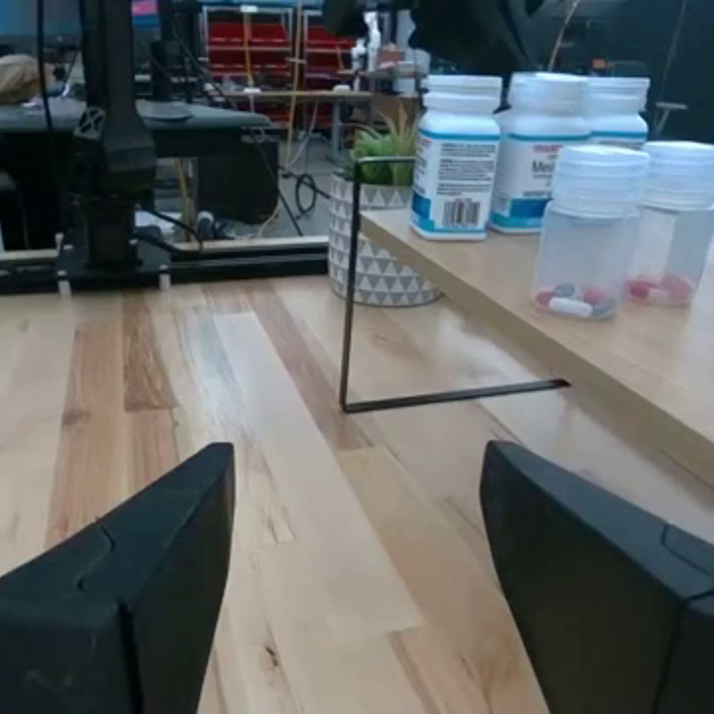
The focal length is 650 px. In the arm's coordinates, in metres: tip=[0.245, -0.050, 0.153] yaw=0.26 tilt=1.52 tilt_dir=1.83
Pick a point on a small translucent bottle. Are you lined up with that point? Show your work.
Small translucent bottle: pixel (599, 175)
Where the gripper would land if it went straight down: below the picture
Offset right in the picture ~ 0.097 m
Offset up in the picture ~ 0.148 m
Picture right, in the arm's axes = (cos(yaw), sin(yaw)) = (cos(0.26), sin(0.26)) = (0.966, 0.257)
Picture up, in the arm's axes = (-sin(yaw), cos(yaw)) = (-0.257, 0.966)
Move = offset right * picture right + offset up * picture up = 0.097 * (0.966, 0.257) + 0.148 * (-0.257, 0.966) = (0.056, 0.168) m
New position = tip + move = (0.245, -0.050) + (0.056, 0.168) = (0.301, 0.118) m
Distance to move = sqrt(0.056**2 + 0.168**2) = 0.177 m
Lined up (within 0.02 m)? 0.177 >= 0.02, so no
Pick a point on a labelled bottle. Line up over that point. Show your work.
Labelled bottle: pixel (542, 121)
Where the gripper would land if it went straight down: below the picture
Offset right in the picture ~ 0.123 m
Offset up in the picture ~ 0.292 m
Picture right, in the arm's axes = (cos(yaw), sin(yaw)) = (cos(0.26), sin(0.26)) = (0.966, 0.257)
Picture up, in the arm's axes = (-sin(yaw), cos(yaw)) = (-0.257, 0.966)
Move = offset right * picture right + offset up * picture up = 0.123 * (0.966, 0.257) + 0.292 * (-0.257, 0.966) = (0.044, 0.314) m
New position = tip + move = (0.245, -0.050) + (0.044, 0.314) = (0.289, 0.264) m
Distance to move = sqrt(0.044**2 + 0.314**2) = 0.317 m
Already lined up (within 0.02 m)? 0.317 >= 0.02, so no
